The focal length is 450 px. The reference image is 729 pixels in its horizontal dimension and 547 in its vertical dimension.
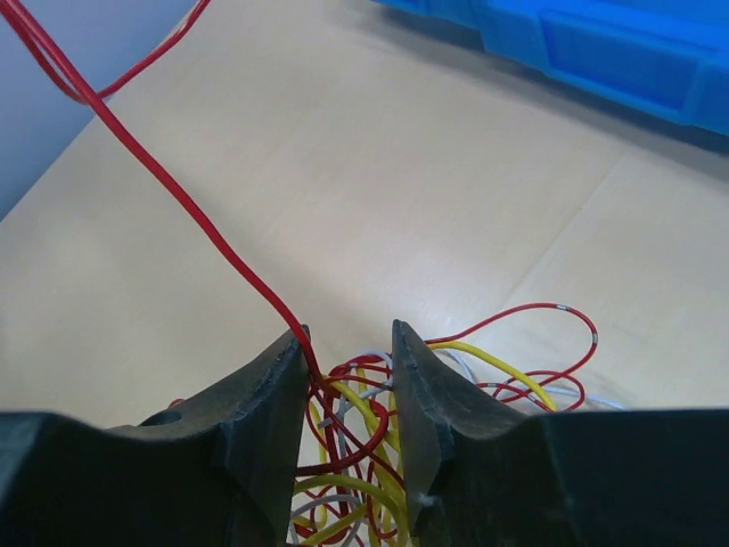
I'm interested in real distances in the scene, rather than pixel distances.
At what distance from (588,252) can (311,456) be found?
153 mm

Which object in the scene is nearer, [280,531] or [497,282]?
[280,531]

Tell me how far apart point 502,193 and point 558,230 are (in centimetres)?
3.4

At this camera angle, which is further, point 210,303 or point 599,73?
point 210,303

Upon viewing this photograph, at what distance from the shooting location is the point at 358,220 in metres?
0.251

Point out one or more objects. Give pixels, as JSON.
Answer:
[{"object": "taut red wire", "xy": [194, 217]}, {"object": "wires", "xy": [365, 422]}]

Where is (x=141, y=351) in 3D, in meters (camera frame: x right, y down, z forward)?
(-0.143, 0.048, 0.285)

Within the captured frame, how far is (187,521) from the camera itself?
0.183ft

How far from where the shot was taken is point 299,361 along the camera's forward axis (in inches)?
4.72

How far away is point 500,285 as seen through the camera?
200 millimetres

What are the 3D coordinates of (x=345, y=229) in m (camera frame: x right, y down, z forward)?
(-0.012, -0.026, 0.252)

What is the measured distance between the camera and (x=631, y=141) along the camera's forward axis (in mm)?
201

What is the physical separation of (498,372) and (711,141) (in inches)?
5.15

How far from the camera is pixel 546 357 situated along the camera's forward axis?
0.590ft

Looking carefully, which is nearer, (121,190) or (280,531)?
(280,531)

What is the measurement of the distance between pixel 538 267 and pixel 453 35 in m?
0.169

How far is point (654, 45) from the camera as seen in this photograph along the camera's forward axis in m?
0.156

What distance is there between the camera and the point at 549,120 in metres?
0.224
